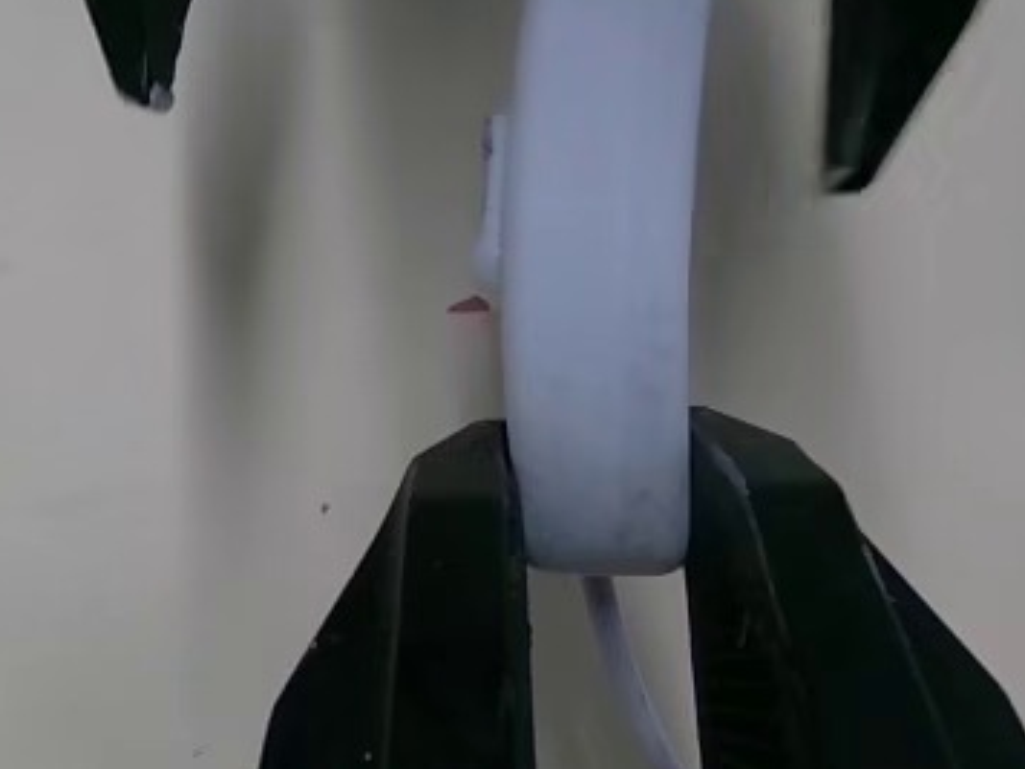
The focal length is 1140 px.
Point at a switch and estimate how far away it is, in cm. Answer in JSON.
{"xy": [597, 292], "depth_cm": 8.1}
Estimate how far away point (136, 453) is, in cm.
14.4
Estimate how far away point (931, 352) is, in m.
0.17
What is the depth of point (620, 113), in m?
0.08
